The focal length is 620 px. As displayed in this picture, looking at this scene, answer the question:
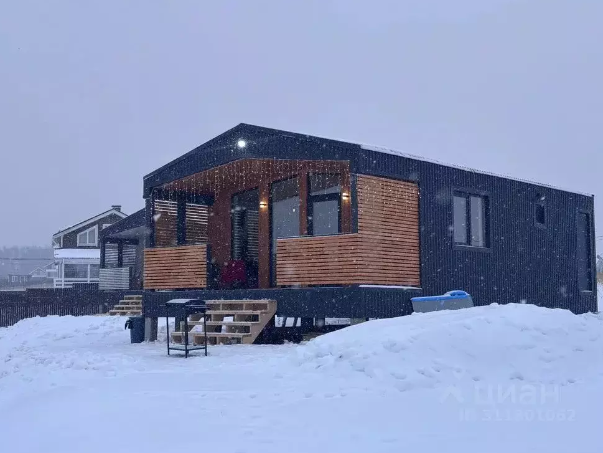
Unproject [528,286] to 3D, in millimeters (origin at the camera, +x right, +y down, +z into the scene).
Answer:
(5510, 1449, 14921)

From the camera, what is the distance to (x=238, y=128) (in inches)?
504

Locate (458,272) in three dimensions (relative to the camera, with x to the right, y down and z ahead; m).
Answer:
(3.32, 0.97, 12.98)

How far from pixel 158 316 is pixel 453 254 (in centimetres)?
678

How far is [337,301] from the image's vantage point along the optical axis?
11.1 m

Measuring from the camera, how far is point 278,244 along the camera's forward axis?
1205cm

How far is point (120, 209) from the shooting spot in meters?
41.7

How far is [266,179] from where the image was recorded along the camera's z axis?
47.7ft

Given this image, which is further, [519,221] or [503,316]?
[519,221]

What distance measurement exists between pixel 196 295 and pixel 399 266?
4.53 metres

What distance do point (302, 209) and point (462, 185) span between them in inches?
139

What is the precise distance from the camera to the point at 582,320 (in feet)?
27.5

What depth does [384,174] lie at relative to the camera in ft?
38.1

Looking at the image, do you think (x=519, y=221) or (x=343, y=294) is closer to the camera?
(x=343, y=294)

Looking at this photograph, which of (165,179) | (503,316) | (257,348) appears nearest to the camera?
(503,316)

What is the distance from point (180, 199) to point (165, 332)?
365cm

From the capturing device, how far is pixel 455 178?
13.2 meters

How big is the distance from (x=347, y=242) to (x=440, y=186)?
9.54ft

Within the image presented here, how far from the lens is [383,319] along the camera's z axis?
9.22 m

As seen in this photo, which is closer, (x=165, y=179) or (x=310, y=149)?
(x=310, y=149)

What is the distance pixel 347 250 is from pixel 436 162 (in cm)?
311

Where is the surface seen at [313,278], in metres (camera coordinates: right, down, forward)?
(0.22, 0.98, 11.52)

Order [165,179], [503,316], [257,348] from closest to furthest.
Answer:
[503,316] → [257,348] → [165,179]
